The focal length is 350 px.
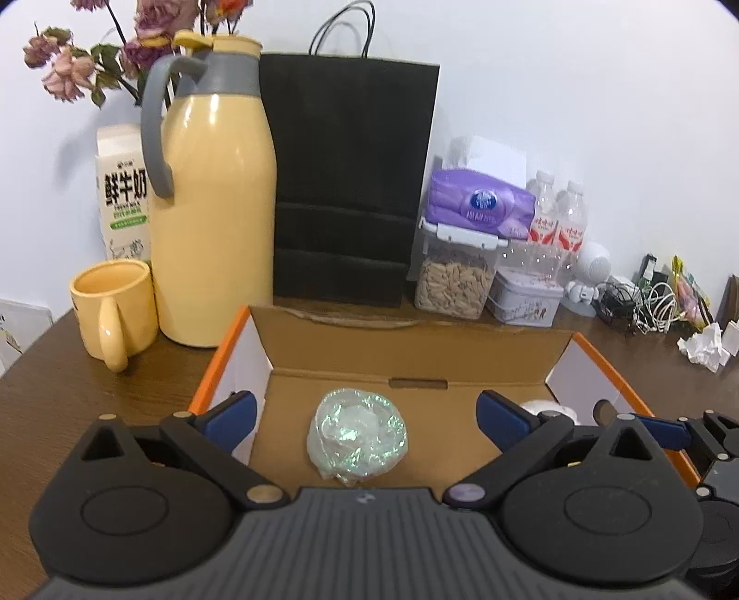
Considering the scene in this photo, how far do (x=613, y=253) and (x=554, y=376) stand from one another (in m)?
0.43

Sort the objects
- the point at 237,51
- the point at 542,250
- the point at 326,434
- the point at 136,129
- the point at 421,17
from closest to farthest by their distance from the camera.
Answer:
1. the point at 326,434
2. the point at 237,51
3. the point at 136,129
4. the point at 421,17
5. the point at 542,250

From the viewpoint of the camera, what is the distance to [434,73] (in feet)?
1.10

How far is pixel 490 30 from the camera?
38.9 cm

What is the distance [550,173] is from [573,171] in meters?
0.05

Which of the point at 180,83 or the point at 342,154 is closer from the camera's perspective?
the point at 180,83

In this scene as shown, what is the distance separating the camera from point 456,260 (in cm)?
43.8

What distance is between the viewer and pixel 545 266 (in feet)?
1.75

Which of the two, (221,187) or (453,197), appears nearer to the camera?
(221,187)

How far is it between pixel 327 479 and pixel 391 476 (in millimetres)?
48

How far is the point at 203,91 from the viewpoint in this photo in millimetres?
238

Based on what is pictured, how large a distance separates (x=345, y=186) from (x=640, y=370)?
0.51 metres

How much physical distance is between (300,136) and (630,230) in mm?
651

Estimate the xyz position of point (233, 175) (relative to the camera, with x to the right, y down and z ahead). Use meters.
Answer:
(-0.119, -0.119, 0.275)

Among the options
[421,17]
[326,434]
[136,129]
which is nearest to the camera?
[326,434]

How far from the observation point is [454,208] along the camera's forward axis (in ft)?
1.33

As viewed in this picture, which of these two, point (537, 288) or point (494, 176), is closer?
point (494, 176)

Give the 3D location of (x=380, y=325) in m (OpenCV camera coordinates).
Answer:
(0.011, 0.014, 0.297)

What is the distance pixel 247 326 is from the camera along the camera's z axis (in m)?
0.27

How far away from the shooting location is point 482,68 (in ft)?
1.39

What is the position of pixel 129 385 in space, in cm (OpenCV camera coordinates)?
(-22.3, 7.1, 26.2)

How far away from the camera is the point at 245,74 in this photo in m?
0.26

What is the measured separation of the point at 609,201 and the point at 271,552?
723 millimetres
